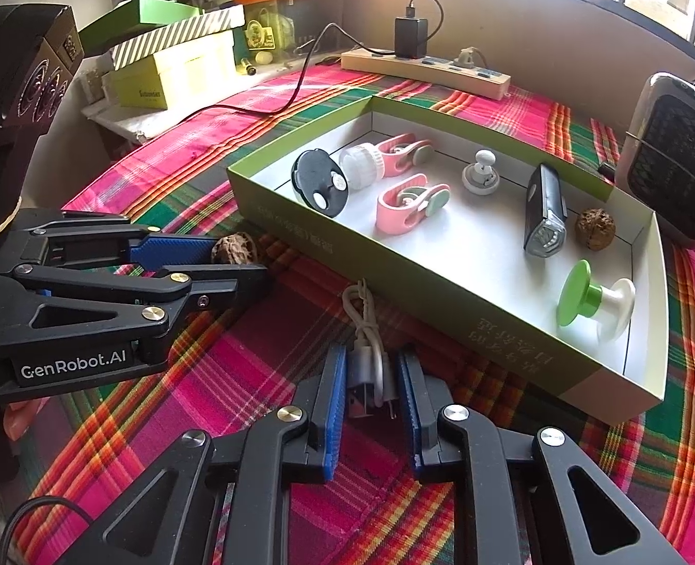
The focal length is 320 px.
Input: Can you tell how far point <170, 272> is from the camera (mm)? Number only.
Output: 105
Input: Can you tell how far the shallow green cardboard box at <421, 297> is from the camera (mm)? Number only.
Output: 123
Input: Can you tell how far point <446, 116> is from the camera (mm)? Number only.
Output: 202
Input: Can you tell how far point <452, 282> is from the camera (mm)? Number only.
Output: 107
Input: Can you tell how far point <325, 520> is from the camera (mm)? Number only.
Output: 92
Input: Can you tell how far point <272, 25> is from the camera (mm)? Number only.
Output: 430
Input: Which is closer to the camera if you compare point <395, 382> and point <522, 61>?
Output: point <395, 382>
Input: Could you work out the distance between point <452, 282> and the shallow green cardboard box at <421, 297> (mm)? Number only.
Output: 19
